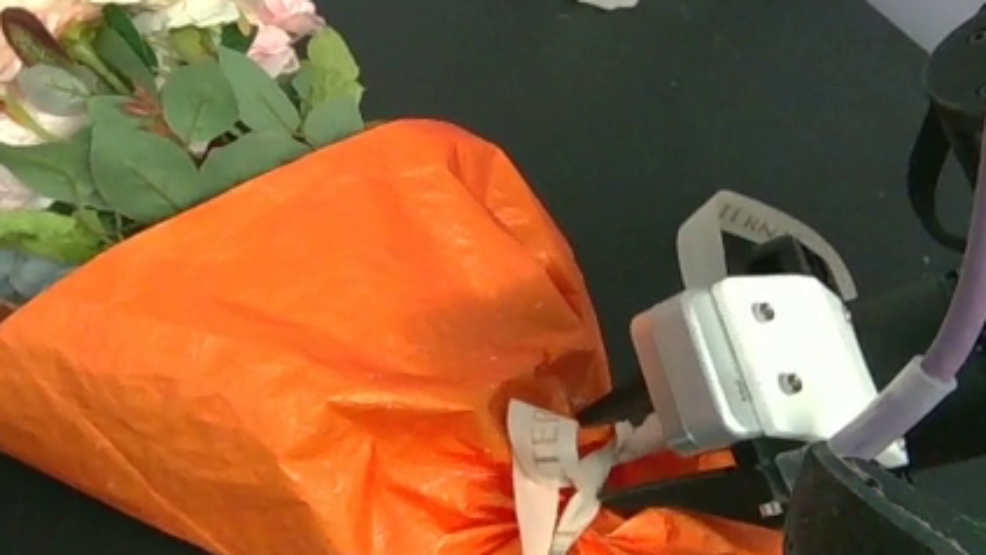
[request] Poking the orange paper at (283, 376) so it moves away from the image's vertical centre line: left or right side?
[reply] right
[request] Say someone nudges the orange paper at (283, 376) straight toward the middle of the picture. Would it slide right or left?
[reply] right
